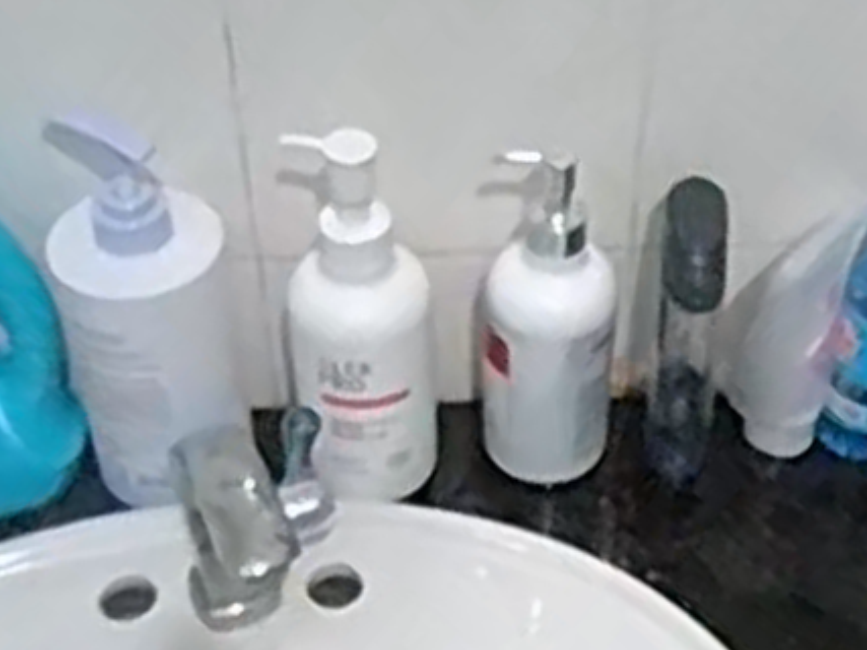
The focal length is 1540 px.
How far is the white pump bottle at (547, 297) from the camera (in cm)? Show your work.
Edge pixels: (559, 157), (532, 485)
Actual span ≈ 17.1 cm
Span in the image = √((559 - 532)² + (485 - 157)²) = 329 px
Depth = focal length · actual span / span in the image = 1540 · 17.1 / 329 = 80.0 cm
